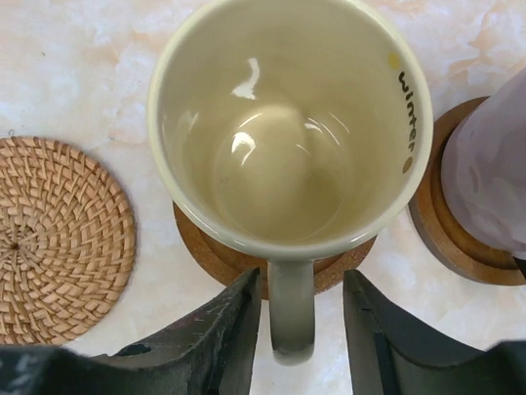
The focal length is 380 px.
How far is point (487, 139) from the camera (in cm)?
15.8
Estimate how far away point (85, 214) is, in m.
0.187
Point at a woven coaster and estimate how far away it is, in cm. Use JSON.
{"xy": [65, 213], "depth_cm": 18.6}
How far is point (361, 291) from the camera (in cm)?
11.9
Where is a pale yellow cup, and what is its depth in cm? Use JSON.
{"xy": [291, 123], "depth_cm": 14.0}
